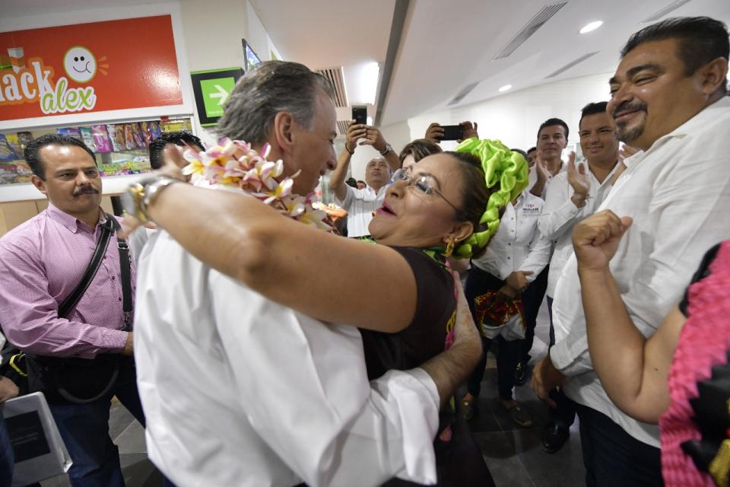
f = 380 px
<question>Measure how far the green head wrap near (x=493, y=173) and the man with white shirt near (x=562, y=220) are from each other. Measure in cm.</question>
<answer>71.2 centimeters</answer>
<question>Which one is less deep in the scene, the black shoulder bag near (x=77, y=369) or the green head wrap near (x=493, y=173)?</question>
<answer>the green head wrap</answer>
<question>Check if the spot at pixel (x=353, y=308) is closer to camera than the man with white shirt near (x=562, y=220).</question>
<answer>yes</answer>
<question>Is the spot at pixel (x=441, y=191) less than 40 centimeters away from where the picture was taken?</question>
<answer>no</answer>
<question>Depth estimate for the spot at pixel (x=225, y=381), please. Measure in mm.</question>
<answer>587 millimeters</answer>
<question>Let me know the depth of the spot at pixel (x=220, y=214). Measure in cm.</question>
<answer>51.6 centimeters</answer>
